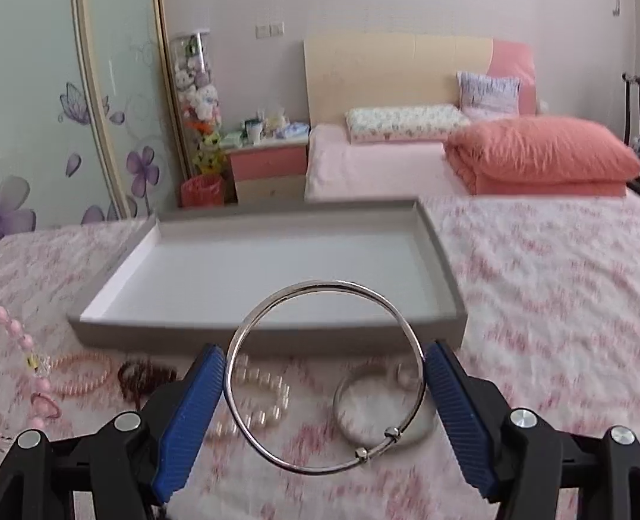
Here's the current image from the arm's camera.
the depth at the spot at (186, 120)?
200 cm
Estimate how far the spot at (215, 123) lies from the spot at (91, 350) in the physical scene.
204 cm
What's the camera depth reading for the spot at (38, 144)?
100 cm
What is the depth value of the spot at (215, 123)?
205 cm
I need to know: is the spot at (426, 415) nearer the camera than the spot at (91, 350) is? Answer yes or no.
yes
Please report the distance between the lens and the spot at (298, 173).
200 cm
Please estimate how far the spot at (186, 120) lies from the spot at (426, 415).
220 cm
